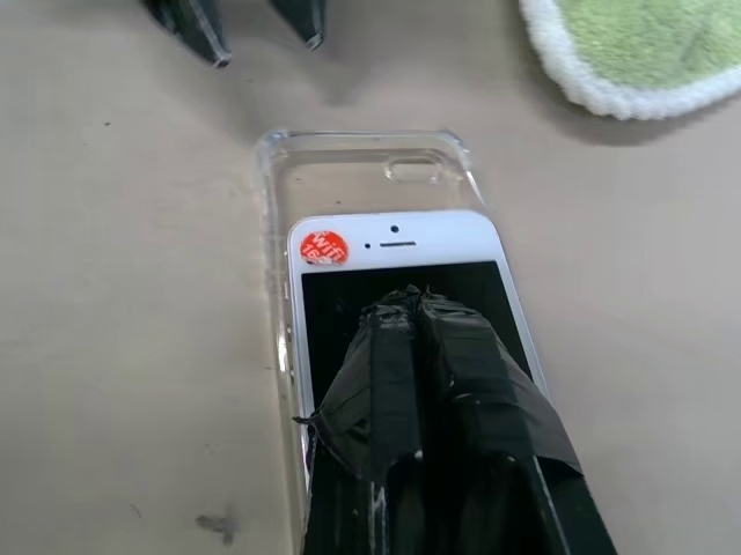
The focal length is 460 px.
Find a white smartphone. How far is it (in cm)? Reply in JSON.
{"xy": [349, 260], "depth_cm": 11.4}
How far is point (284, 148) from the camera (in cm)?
12.6
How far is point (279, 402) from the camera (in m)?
0.101
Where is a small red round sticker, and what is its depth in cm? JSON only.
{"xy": [322, 248], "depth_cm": 11.4}
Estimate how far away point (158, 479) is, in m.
0.089
